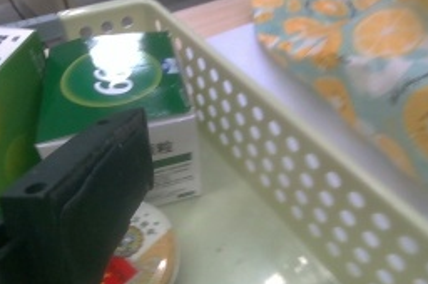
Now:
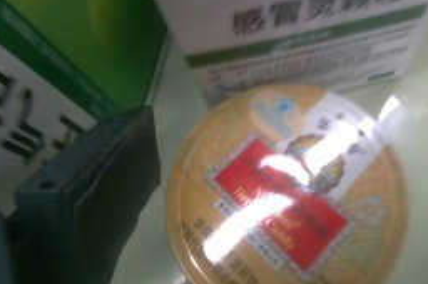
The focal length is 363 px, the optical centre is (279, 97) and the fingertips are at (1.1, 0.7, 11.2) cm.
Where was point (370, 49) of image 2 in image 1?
[168, 177]
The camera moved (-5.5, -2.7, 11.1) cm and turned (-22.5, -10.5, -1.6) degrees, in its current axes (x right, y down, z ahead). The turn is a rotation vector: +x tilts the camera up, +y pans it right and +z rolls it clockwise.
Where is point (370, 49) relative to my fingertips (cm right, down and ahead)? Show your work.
Match in image 1: (168, 177)
Lens distortion: small
Corrected for the turn = (168, 177) rotated by (22.5, 10.5, 1.6) degrees = (239, 30)
Shift in x = 239 - 370 = -131 px
Pixels from centre = 239 - 279 = -40 px
Depth = (focal length * move right - pixels from centre * move ahead) / shift = (363 * (-5.5) - (-40) * 11.1) / (-131) = (-1996.5 - (-444)) / (-131) = -1552.5 / (-131) = 11.9 cm
Right of the camera = (x - centre x) * depth / focal length = (370 - 279) * 11.9 / 363 = 3.0 cm
Down from the camera = (y - centre y) * depth / focal length = (49 - 97) * 11.9 / 363 = -1.6 cm
From the fingertips = (right, down, depth) - fingertips = (3.0, -1.6, 11.9) - (1.1, 0.7, 11.2) = (1.9, -2.3, 0.7) cm
Is that point where the fingertips would close? no
